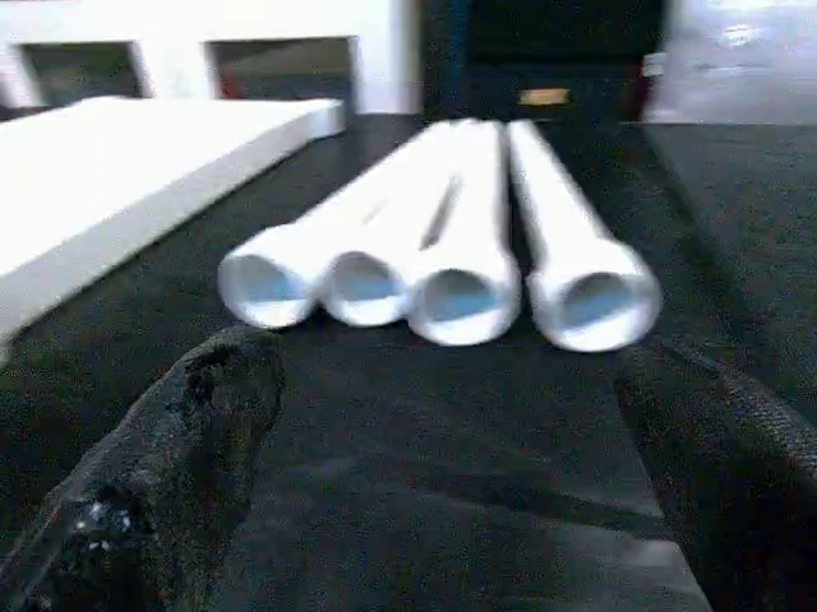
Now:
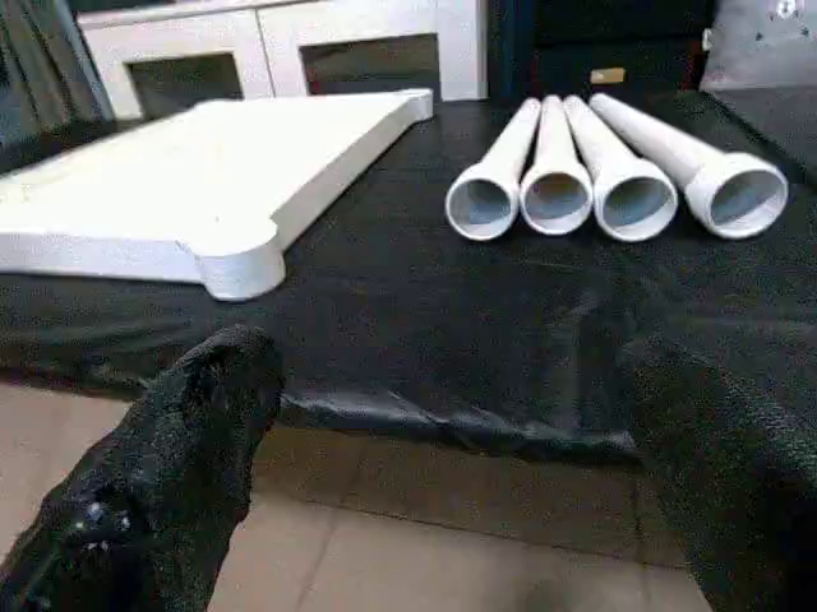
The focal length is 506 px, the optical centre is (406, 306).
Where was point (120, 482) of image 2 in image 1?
on the gripper
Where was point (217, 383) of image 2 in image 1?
on the gripper
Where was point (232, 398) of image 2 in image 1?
on the gripper
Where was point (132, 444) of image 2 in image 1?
on the gripper
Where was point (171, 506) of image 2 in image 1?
on the gripper
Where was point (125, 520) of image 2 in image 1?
on the gripper
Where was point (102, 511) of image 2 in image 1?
on the gripper
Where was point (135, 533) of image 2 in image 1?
on the gripper
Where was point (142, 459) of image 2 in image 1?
on the gripper
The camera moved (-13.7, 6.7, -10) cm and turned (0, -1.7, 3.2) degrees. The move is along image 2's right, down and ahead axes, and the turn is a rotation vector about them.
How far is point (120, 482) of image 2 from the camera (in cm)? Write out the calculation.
Match in image 1: it moves with the camera, so can't triangulate
Depth by eye ≈ 5.7 cm
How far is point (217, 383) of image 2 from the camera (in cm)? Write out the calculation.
Match in image 1: it moves with the camera, so can't triangulate
Depth by eye ≈ 7.5 cm
